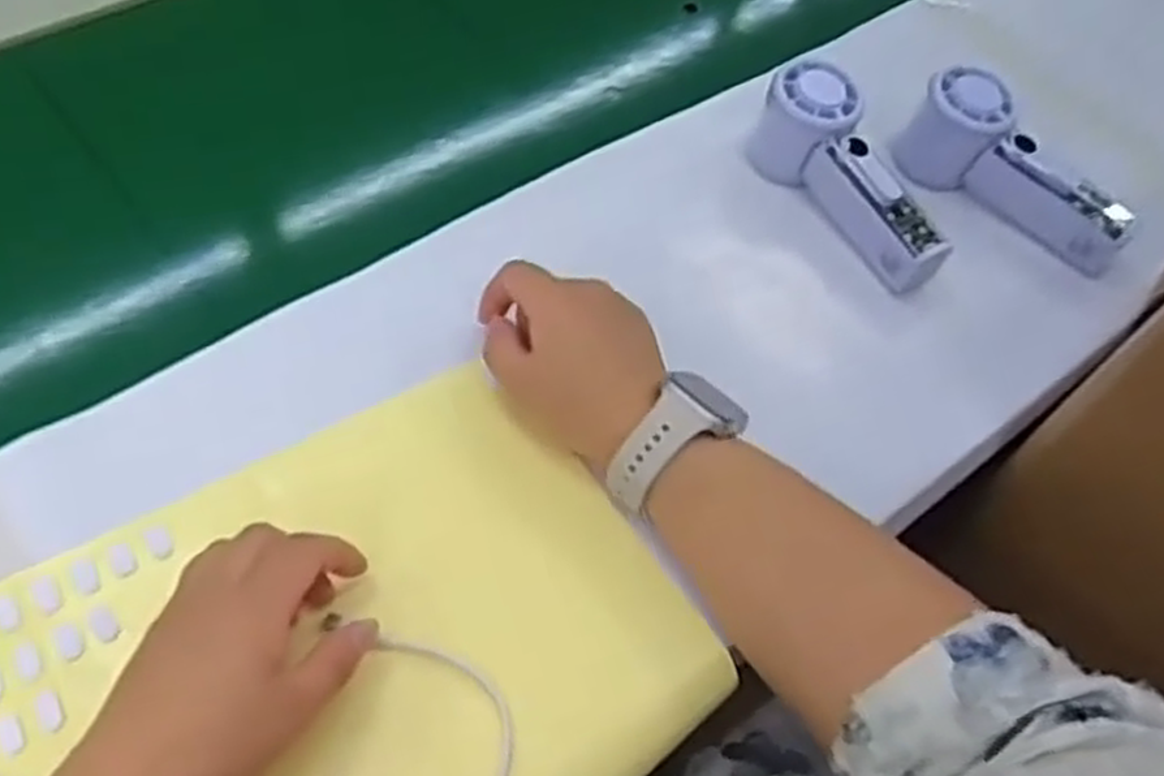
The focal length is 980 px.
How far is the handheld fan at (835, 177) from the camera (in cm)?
59.5
